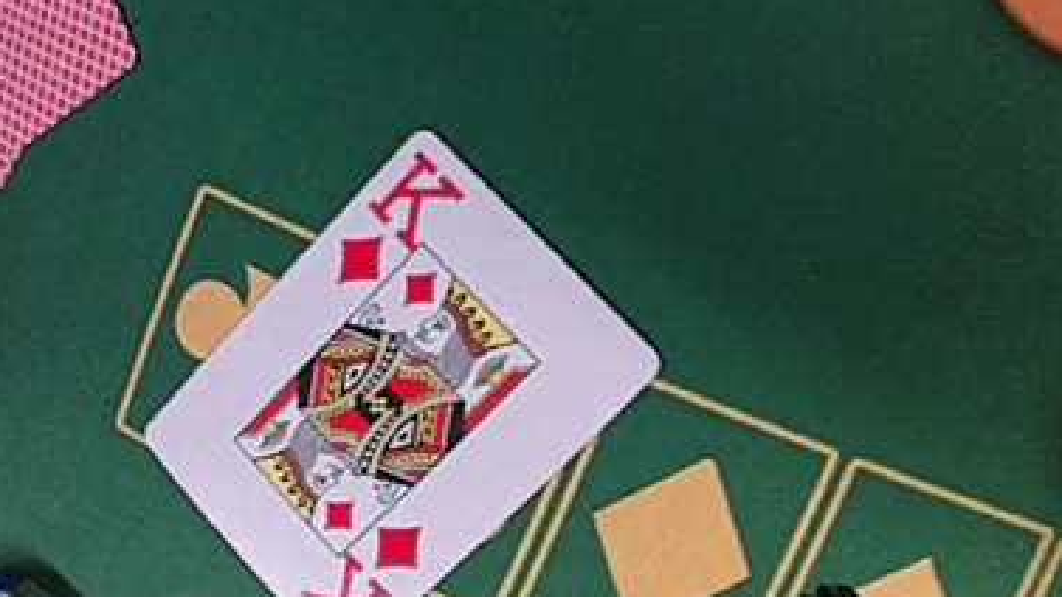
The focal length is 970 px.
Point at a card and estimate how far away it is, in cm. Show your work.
Location: (429, 359)
Endpoints: (276, 288), (506, 517)
Size in the image = sqrt((506 - 276)^2 + (517 - 288)^2) = 325 px
Physical size ≈ 6.2 cm
Distance from the camera = focal length * physical size / size in the image = 970 * 6.2 / 325 = 18.5 cm
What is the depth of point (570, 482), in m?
0.170
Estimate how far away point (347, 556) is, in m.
0.176
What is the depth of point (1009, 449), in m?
0.154
